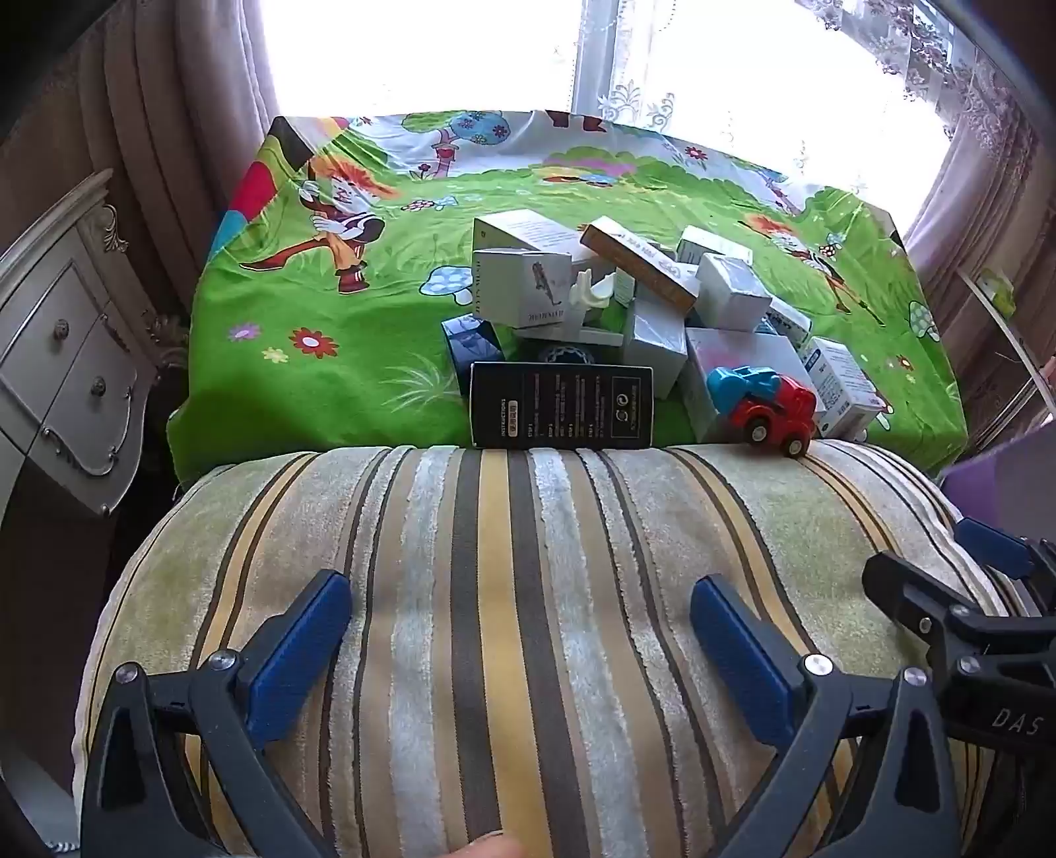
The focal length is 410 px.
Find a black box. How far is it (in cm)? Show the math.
Position in the image: (561, 404)
Edges: (468, 405), (653, 405)
Size in pixels = 653 - 468 = 185 px
Actual size ~ 8.5 cm
Distance = focal length * actual size / size in pixels = 410 * 8.5 / 185 = 18.8 cm
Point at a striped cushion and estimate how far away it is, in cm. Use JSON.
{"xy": [502, 528], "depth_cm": 12.3}
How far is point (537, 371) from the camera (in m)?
0.178
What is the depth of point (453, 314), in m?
0.268
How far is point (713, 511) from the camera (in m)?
0.131
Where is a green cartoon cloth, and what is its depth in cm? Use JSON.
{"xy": [317, 311], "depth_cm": 26.2}
